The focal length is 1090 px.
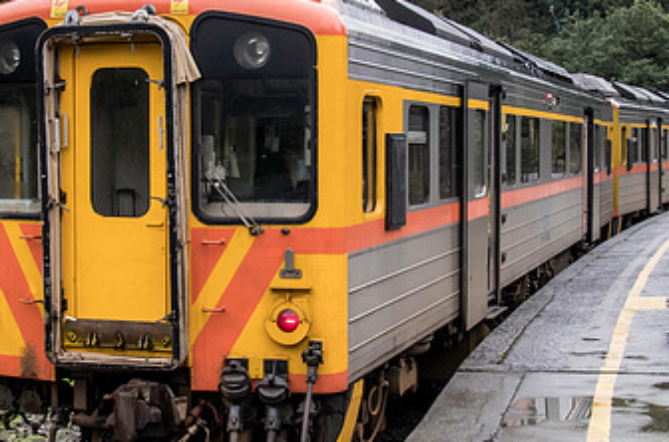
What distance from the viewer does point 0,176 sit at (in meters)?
6.20

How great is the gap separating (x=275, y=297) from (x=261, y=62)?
1237 millimetres

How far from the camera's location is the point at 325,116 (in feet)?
18.6

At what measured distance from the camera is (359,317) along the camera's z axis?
6.12 meters

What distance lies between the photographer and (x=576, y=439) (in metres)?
6.47

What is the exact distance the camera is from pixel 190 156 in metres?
5.68

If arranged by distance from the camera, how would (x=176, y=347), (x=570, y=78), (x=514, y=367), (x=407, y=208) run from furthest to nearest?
(x=570, y=78), (x=514, y=367), (x=407, y=208), (x=176, y=347)

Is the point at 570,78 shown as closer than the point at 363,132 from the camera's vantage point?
No

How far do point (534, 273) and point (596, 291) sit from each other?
2.06 metres

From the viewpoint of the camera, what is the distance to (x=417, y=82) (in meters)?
7.24

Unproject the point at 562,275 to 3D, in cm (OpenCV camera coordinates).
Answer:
(279, 67, 1334)

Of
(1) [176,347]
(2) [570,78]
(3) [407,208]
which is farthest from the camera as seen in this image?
(2) [570,78]

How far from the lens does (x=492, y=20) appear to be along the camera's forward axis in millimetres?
58576

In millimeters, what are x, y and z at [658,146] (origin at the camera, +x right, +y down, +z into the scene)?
(7446, -1719, 24871)

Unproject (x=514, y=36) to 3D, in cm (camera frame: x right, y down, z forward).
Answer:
(963, -984, 5745)

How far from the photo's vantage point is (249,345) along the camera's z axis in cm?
572

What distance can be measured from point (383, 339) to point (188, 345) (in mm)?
1437

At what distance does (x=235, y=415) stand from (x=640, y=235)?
1421cm

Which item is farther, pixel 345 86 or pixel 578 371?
pixel 578 371

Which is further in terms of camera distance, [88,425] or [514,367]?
[514,367]

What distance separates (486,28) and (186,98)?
55368mm

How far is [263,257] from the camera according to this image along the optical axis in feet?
18.8

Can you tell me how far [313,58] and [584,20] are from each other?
51243 mm
